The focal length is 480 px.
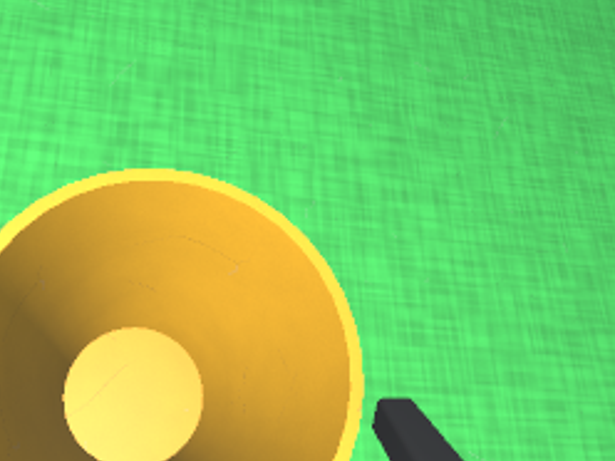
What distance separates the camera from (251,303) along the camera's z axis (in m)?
0.138

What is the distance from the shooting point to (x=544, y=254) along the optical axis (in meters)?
0.291

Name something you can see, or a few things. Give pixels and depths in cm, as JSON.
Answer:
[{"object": "cup", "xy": [150, 382], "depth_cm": 17.5}]

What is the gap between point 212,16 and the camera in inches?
10.61

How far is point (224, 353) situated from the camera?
0.532ft

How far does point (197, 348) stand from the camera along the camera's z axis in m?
0.178

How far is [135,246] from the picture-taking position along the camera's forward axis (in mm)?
128

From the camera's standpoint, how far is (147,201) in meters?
0.112

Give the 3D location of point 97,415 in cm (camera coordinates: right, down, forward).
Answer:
(-8.1, 7.1, 16.2)

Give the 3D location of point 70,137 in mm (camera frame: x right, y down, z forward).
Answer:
(-111, -43, 208)

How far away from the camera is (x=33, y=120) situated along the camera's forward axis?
0.204 m
